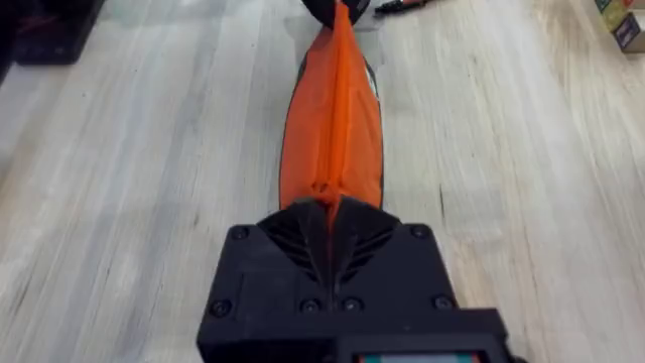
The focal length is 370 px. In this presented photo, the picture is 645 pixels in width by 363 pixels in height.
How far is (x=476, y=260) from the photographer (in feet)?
0.959

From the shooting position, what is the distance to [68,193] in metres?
0.328

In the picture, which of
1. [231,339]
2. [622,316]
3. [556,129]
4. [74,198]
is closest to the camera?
[231,339]

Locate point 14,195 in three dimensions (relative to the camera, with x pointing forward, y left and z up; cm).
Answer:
(32.8, 27.8, -1.7)

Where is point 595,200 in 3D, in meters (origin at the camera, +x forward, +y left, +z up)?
(0.315, -0.230, -0.021)

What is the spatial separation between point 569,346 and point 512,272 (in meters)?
0.060

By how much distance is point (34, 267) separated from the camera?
0.297m

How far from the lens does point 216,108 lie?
0.370 m

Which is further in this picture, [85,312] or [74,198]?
[74,198]

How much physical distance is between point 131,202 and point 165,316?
0.350ft

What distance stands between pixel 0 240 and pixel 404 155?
13.91 inches

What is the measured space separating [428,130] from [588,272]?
0.172 meters

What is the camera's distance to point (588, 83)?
0.376 m

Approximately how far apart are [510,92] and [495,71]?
0.030 metres

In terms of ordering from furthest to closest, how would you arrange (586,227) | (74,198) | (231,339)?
1. (74,198)
2. (586,227)
3. (231,339)

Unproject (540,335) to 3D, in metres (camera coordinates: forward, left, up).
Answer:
(0.266, -0.155, -0.115)

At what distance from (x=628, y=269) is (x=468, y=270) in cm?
12.5

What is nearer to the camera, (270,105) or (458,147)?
(458,147)

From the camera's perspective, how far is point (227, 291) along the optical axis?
117 mm

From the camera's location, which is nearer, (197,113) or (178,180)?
(178,180)

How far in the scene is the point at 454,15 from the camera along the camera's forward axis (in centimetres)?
42.7

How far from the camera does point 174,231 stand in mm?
309

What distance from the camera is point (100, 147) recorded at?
350 millimetres
